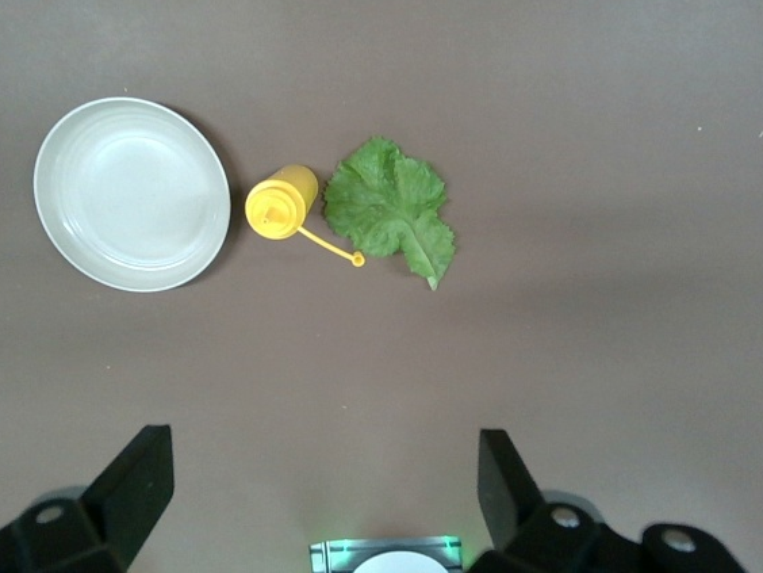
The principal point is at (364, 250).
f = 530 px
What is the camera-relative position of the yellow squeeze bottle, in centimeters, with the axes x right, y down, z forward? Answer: -6.6, -3.5, 39.9
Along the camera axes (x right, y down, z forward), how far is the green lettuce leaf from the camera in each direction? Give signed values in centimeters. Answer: 1.9, -5.7, 53.5
